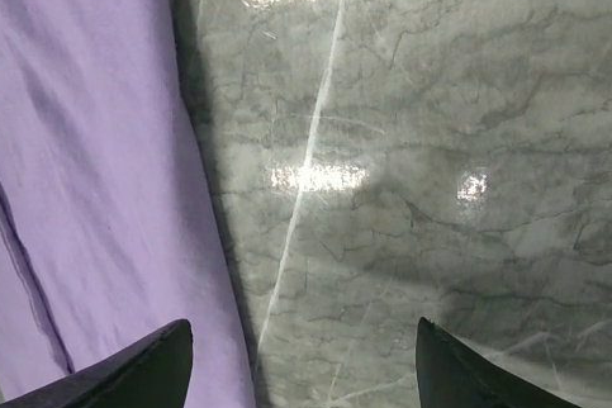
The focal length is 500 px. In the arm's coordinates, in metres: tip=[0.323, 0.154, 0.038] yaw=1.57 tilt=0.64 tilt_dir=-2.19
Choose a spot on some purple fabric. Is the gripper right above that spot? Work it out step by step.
Purple fabric: at (57, 202)
Where the gripper would land: (344, 291)
Error right in the image ~ -0.145 m
Error up in the image ~ 0.005 m
Image right, in the arm's axes = (cos(yaw), sin(yaw)) = (cos(1.57), sin(1.57)) = (0.001, 1.000)
Image up, in the arm's axes = (-sin(yaw), cos(yaw)) = (-1.000, 0.001)
Move = error right * image right + error up * image up = -0.145 * (0.001, 1.000) + 0.005 * (-1.000, 0.001) = (-0.005, -0.145) m
New position = tip + move = (0.323, 0.154) + (-0.005, -0.145) = (0.318, 0.009) m
Distance to move = sqrt((-0.005)**2 + (-0.145)**2) = 0.145 m
Lined up (within 0.02 m)? 0.145 >= 0.02, so no
